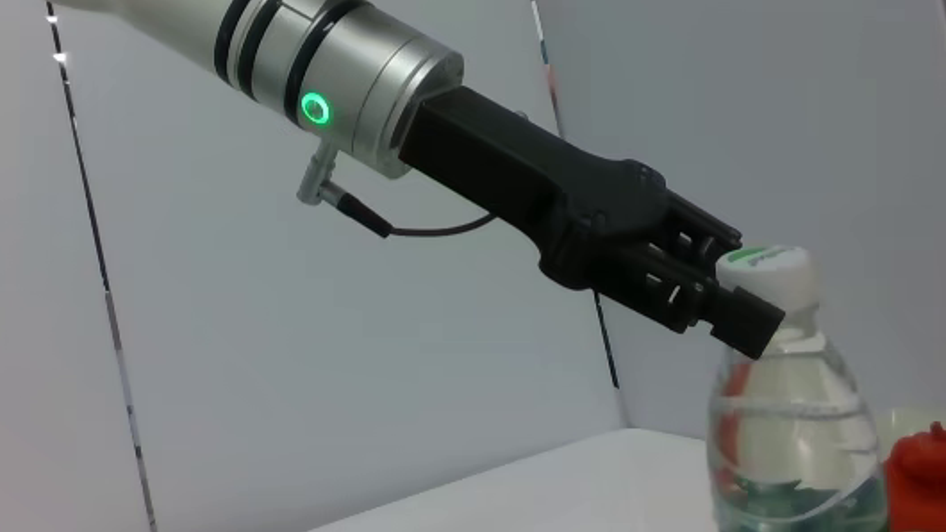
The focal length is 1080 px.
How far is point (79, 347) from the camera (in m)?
0.82
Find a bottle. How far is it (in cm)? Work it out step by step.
Pixel: (795, 445)
Endpoints: (709, 433), (868, 414)
Apparent size = sqrt((868 - 709)^2 + (433 - 414)^2) = 160 px
Real size: about 6.0 cm
Depth = focal length * real size / apparent size = 1080 * 6.0 / 160 = 40.5 cm
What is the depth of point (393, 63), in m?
0.44
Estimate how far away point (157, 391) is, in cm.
84.0
